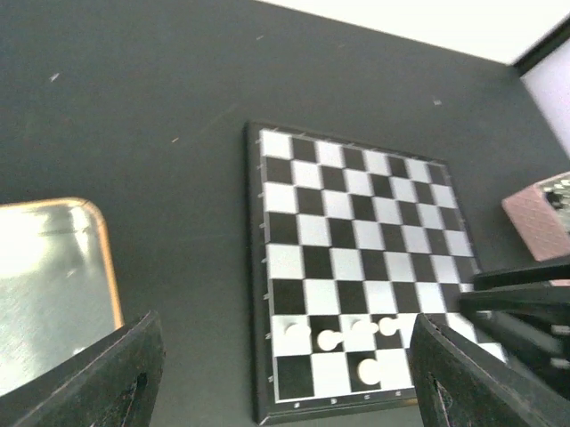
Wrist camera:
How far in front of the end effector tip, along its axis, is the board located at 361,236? 0.242 m
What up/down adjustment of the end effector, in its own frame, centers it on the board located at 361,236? down by 0.101 m
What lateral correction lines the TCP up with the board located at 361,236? right by 0.072 m
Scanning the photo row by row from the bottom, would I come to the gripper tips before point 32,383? no
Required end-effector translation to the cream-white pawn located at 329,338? right by 0.033 m, down by 0.146 m, forward by 0.146 m
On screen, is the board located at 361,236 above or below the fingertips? above
